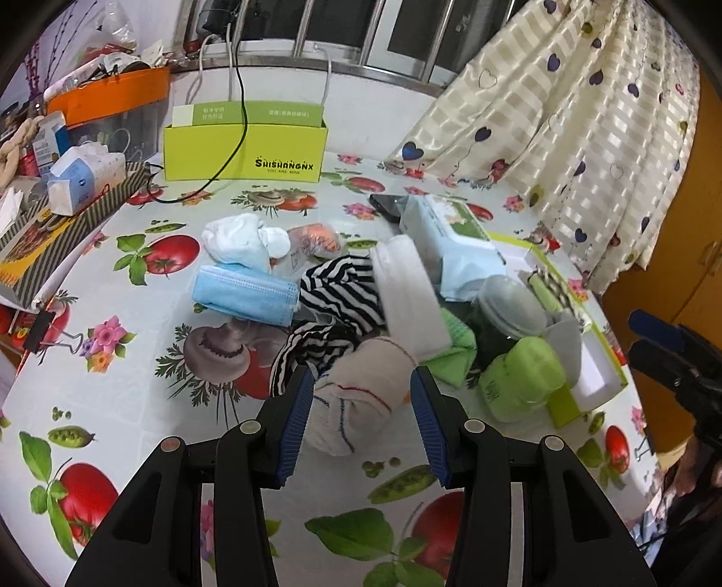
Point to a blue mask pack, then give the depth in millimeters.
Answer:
(246, 294), 199 millimeters

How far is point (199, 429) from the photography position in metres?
0.142

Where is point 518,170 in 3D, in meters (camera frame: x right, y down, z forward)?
(0.410, -0.339, 0.568)

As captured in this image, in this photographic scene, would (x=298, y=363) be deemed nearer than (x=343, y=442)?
No

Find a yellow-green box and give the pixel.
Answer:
(244,149)

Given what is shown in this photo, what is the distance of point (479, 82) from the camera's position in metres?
0.417

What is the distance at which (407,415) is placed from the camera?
0.185 m

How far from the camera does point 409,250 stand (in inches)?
8.80

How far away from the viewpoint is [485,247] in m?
0.262

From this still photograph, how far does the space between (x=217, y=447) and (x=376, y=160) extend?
63.8cm

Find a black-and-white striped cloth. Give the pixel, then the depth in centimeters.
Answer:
(339, 294), 21.1 centimeters

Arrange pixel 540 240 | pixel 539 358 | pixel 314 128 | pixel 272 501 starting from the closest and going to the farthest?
pixel 272 501
pixel 539 358
pixel 314 128
pixel 540 240

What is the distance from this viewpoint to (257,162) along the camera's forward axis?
37.6 cm

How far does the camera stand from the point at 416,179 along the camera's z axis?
563 mm

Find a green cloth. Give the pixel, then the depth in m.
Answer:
(454, 348), 0.218 m

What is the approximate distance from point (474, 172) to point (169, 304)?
2.221 ft

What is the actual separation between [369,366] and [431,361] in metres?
0.082

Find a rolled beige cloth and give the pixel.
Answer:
[361,398]

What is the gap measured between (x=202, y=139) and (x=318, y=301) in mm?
346

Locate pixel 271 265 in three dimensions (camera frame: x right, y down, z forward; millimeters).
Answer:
(-78, -34, 238)

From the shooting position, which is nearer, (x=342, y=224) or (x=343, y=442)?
(x=343, y=442)

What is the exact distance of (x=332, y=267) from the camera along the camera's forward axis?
0.223 meters
